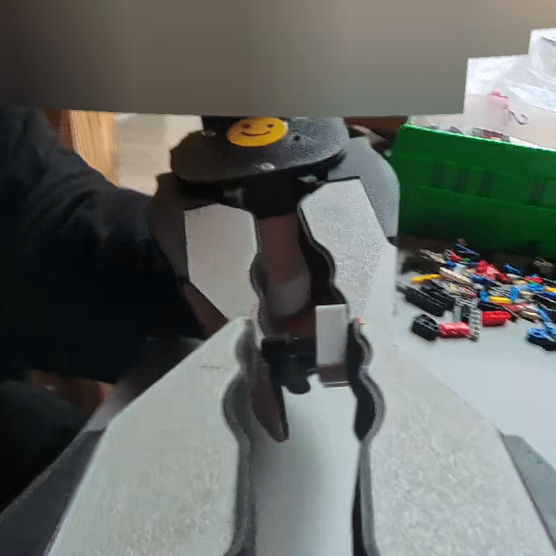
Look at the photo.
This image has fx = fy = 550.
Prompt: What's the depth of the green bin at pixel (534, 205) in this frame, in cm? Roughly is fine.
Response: About 52 centimeters from the camera.

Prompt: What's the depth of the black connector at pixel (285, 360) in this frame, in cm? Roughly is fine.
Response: About 14 centimeters from the camera.

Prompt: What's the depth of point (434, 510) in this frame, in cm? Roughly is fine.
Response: About 7 centimeters from the camera.

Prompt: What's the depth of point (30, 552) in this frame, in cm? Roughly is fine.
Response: About 7 centimeters from the camera.

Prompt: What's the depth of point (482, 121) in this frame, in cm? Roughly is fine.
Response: About 59 centimeters from the camera.

